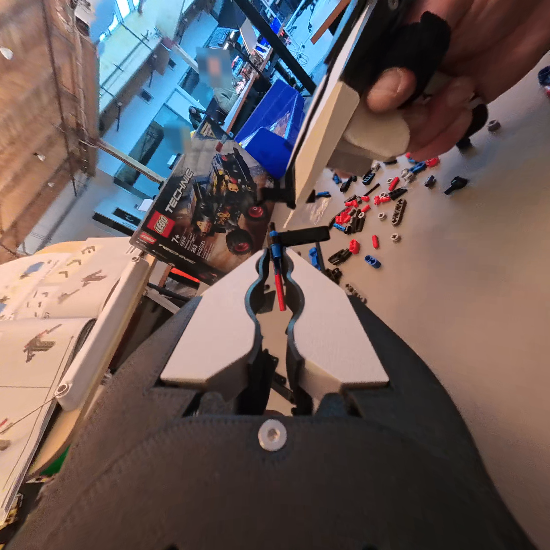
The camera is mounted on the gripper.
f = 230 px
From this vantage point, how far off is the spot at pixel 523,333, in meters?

0.128 m from the camera.

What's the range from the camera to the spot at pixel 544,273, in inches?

Close to 5.2 in.

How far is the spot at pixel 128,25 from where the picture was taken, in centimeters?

Somewhere near 479.8 cm.

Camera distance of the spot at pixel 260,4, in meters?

Maybe 4.077 m.

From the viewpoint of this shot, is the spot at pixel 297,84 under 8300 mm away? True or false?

true

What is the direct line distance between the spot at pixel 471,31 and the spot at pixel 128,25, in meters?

About 7.573 m apart.

